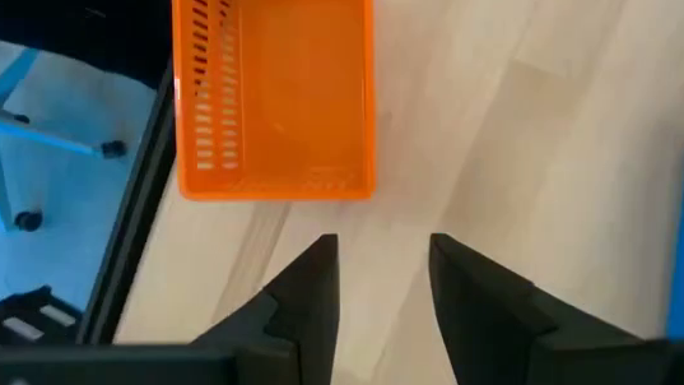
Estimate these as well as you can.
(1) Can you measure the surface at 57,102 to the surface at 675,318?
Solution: Roughly 1348 mm in a straight line.
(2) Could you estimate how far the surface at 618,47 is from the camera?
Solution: About 233 mm.
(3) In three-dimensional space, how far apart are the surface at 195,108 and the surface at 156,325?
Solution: Roughly 183 mm in a straight line.
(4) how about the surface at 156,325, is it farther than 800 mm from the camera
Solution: No
